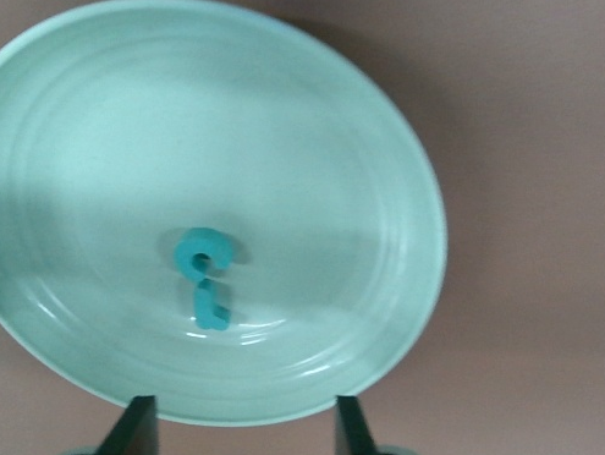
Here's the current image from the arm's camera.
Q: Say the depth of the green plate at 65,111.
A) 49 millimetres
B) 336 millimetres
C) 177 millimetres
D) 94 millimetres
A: C
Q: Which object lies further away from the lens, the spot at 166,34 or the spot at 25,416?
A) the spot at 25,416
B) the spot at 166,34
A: A
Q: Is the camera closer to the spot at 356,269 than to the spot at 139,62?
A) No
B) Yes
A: A
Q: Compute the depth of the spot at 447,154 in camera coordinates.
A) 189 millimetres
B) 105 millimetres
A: A
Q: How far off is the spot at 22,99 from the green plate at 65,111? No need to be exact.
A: 15 millimetres
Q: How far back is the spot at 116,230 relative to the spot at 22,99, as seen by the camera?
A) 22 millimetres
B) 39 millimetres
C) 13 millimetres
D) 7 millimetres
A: B
